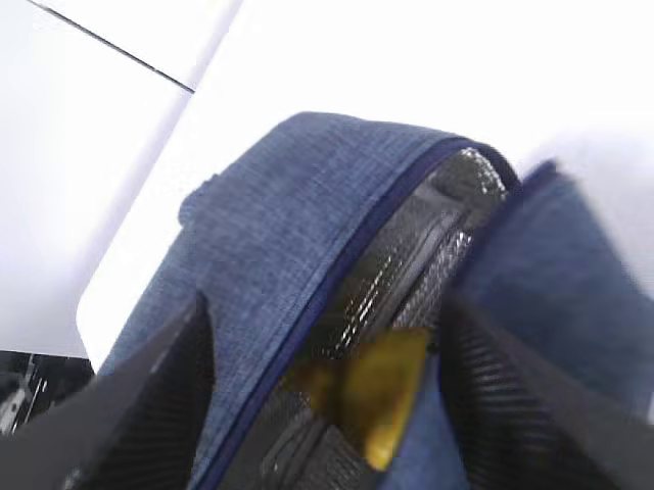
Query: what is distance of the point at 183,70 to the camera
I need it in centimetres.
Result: approx. 58.9 cm
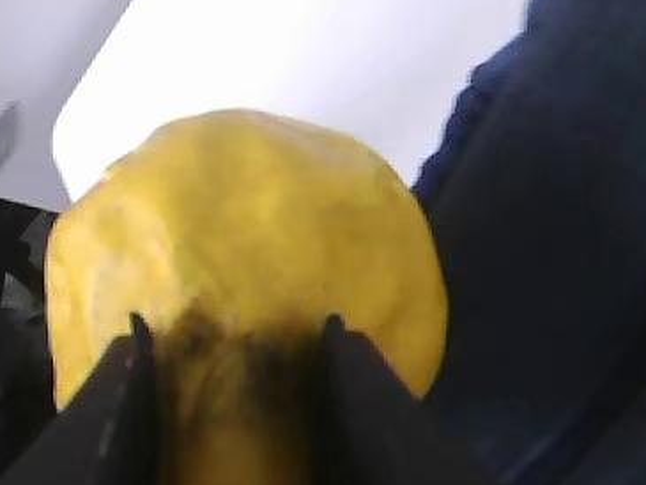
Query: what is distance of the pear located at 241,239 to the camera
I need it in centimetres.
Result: approx. 11.6 cm
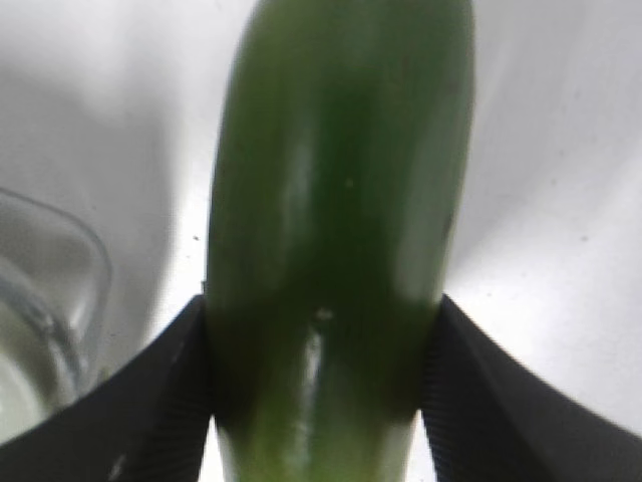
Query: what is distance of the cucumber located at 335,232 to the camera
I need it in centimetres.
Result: approx. 8.1 cm
